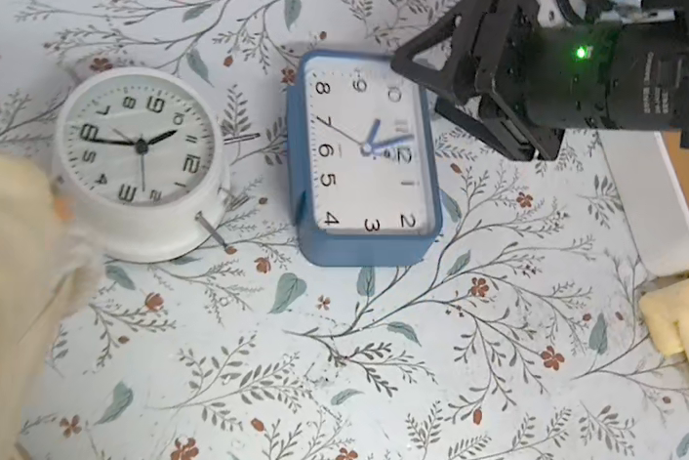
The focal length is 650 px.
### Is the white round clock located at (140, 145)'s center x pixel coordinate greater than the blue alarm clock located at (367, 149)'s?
No.

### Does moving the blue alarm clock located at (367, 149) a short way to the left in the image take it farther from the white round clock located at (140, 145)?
No.

